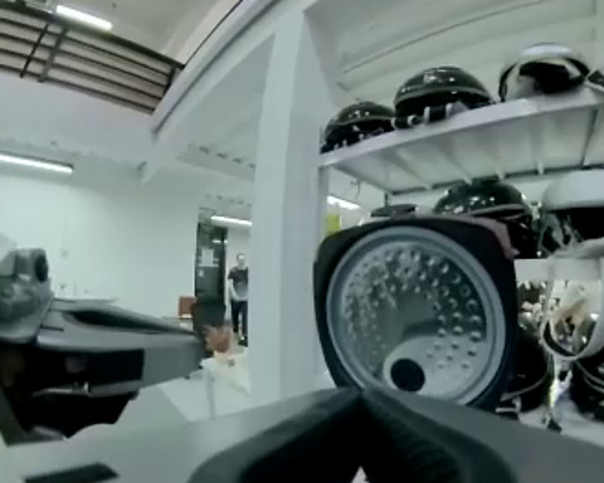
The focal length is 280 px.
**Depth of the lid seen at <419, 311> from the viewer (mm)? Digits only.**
304

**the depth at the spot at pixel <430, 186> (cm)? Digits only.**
124.9

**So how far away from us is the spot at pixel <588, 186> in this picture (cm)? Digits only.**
38.9

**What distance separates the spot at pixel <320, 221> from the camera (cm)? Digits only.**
107.0

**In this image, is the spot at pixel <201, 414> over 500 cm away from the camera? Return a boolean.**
false

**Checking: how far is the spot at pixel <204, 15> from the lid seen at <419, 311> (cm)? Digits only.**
518.5

